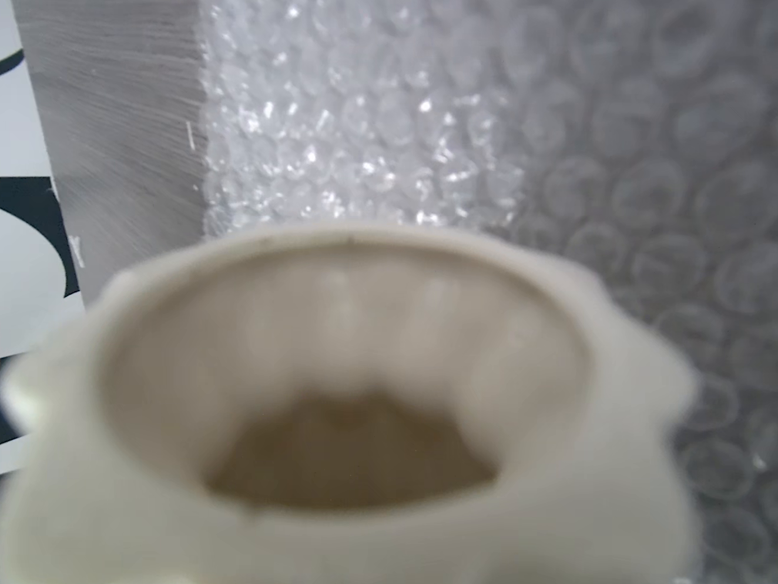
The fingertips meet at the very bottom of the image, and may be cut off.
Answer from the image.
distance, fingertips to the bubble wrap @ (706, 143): 98 mm
